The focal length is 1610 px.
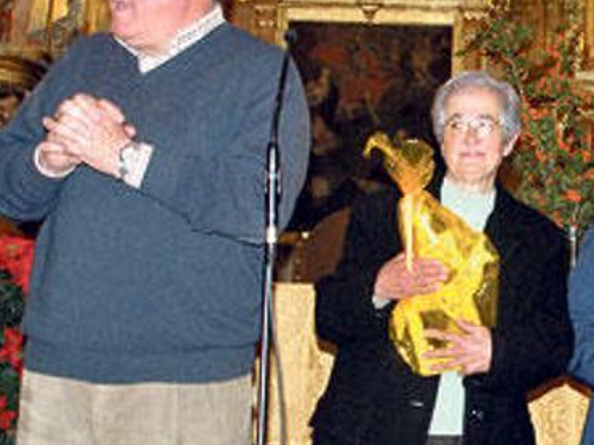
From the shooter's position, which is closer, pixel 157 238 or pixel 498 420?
pixel 157 238

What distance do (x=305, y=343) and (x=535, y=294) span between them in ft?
5.99

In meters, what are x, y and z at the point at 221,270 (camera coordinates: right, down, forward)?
(-0.14, 0.09, 2.90)

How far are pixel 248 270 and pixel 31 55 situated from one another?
221 inches

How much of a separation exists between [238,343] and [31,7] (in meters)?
5.92

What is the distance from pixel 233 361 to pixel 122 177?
1.29ft

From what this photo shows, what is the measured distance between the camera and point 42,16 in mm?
8523

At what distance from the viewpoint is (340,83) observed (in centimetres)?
920

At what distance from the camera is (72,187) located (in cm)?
297

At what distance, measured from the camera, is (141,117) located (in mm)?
2943

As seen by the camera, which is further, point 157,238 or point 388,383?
point 388,383

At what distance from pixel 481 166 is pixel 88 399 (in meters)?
1.11

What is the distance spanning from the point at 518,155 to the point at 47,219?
9.66 feet

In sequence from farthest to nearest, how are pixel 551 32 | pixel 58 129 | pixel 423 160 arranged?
1. pixel 551 32
2. pixel 423 160
3. pixel 58 129

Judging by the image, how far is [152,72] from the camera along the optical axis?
301 cm

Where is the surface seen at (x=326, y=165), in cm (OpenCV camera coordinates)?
(17, -32, 910)

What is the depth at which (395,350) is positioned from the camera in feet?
11.4

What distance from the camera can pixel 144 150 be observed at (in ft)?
9.15

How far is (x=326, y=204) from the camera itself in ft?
29.5

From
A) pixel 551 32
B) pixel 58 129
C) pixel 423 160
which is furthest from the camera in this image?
pixel 551 32

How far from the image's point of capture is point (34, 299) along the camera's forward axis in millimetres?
2979

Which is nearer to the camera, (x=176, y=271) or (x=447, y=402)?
(x=176, y=271)

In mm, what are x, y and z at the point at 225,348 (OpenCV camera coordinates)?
(-127, 226, 2895)
